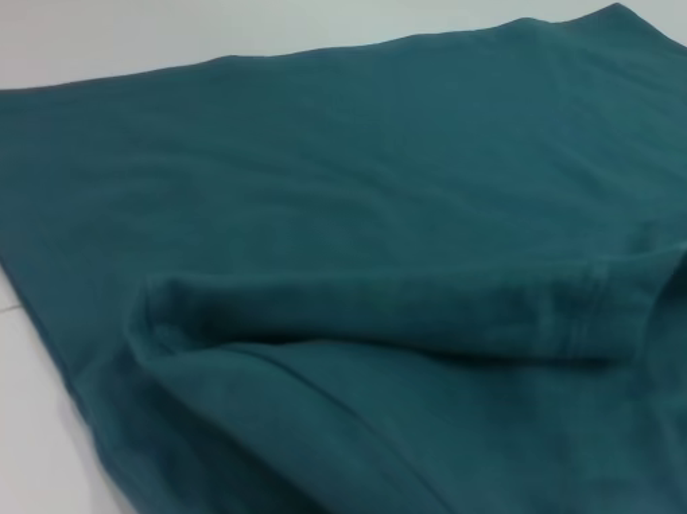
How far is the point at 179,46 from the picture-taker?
0.538 m

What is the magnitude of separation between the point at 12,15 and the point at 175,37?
107 millimetres

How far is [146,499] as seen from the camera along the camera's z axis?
248 millimetres

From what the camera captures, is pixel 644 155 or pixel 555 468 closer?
pixel 555 468

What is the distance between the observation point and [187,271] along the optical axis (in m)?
0.342

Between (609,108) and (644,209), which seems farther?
(609,108)

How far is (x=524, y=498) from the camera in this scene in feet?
0.857

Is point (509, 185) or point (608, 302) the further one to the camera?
point (509, 185)

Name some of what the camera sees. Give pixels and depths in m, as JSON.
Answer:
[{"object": "shirt", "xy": [385, 172], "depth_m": 0.426}]

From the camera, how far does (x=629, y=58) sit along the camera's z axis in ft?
1.928

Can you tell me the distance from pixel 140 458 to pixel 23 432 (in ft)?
0.133

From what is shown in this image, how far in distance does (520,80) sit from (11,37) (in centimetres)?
32.5

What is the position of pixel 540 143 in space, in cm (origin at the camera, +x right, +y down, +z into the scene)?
(11.4, -6.6, 47.2)

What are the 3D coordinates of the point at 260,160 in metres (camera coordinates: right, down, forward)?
(-0.043, -0.050, 0.424)

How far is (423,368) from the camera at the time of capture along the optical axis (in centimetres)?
30.4

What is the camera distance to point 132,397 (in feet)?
0.919

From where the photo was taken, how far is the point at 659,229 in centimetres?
40.0

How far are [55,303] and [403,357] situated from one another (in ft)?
0.440
